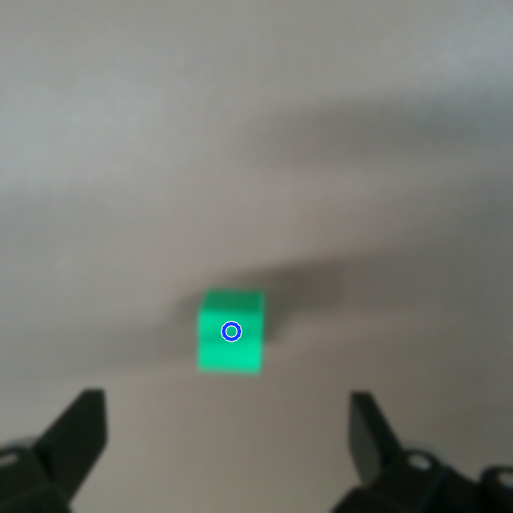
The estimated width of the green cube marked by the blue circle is 3.4 cm.
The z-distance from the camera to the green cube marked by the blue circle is 21.3 cm.
